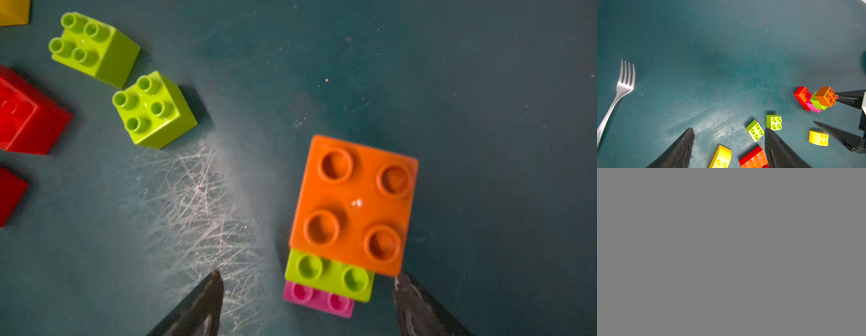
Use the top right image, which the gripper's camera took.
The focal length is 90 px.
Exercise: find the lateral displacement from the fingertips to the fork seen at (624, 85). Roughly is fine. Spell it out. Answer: Twenty centimetres to the left.
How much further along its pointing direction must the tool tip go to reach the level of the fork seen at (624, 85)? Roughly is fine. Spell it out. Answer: Nine centimetres.
